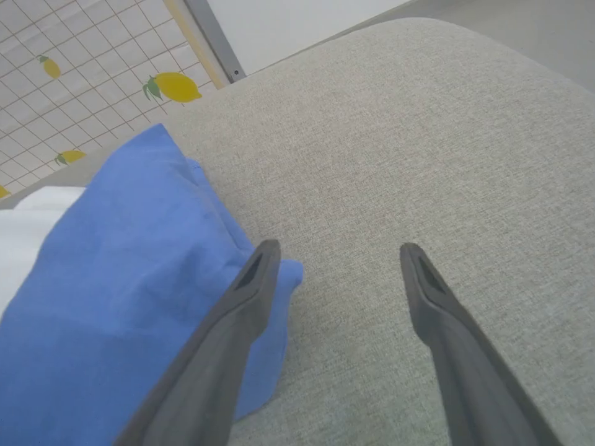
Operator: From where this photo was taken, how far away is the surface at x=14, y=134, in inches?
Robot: Looks like 30.5 inches.
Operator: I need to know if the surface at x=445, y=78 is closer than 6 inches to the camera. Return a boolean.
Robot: False
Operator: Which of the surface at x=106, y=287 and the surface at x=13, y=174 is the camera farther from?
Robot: My answer is the surface at x=13, y=174.
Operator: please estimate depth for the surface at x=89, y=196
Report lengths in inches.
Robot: Looks like 6.0 inches.
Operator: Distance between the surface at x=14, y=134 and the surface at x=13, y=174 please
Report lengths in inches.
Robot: It comes to 5.0 inches.
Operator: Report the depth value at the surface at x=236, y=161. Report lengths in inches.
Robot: The camera is 9.5 inches from the surface at x=236, y=161.
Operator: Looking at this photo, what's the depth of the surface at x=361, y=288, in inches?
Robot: 6.1 inches, roughly.
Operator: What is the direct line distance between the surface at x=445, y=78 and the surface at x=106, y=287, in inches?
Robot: Close to 10.2 inches.
